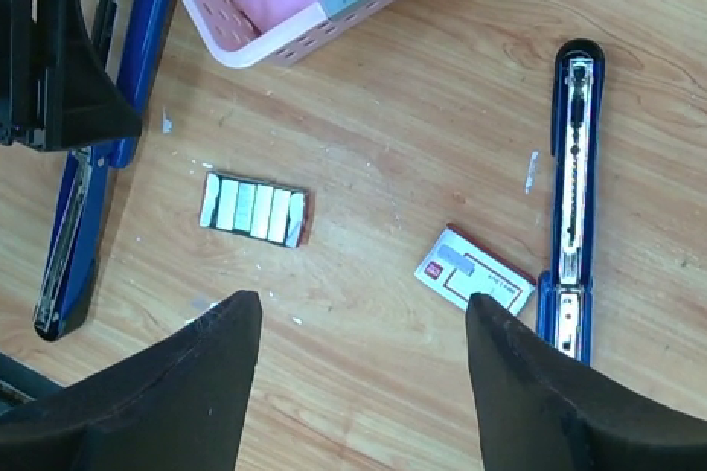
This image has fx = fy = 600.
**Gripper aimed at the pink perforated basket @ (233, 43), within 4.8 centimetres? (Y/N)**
N

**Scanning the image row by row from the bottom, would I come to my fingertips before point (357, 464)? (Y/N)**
N.

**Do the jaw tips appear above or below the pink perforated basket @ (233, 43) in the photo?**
The jaw tips appear below the pink perforated basket @ (233, 43) in the photo.

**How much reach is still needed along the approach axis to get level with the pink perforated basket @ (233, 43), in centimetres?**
Moving straight along its axis, the tool tip reaches the level of the pink perforated basket @ (233, 43) after 21.7 centimetres.

